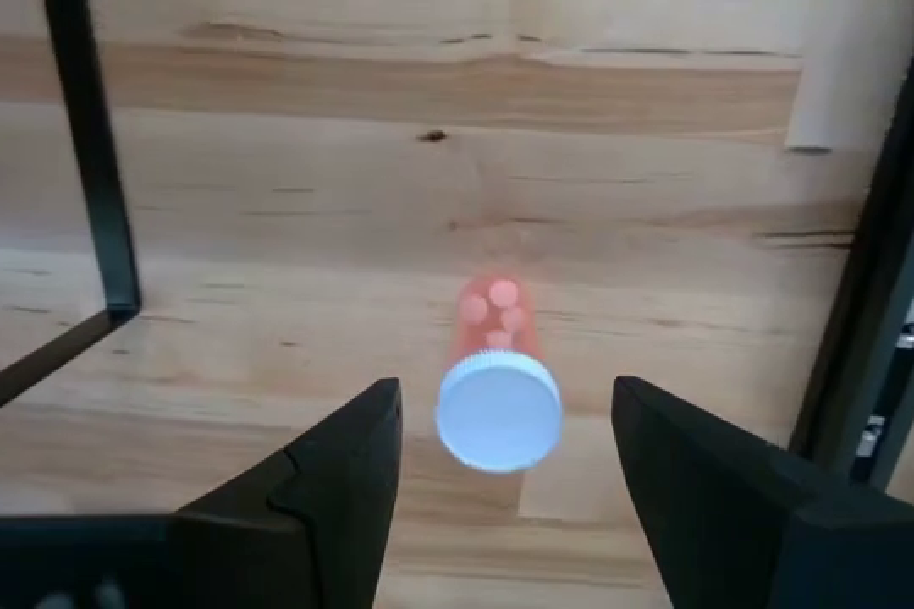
> alignment move for the black shelf leg?
A) 12.0cm right / 3.9cm up
B) 12.0cm right / 3.9cm down
C) 12.0cm left / 3.9cm down
D) 12.0cm left / 3.9cm up
D
> What's the lateral misalignment of the pink bottle relative to the jaws? In centimeters, please.
0.4cm left.
> would 5.3cm of forward travel leave the gripper short of the black shelf leg
A) Yes
B) No
A
> Work out how far the pink bottle is from the camera's viewpoint.
A) 11.2cm
B) 6.5cm
C) 32.6cm
D) 19.1cm
A
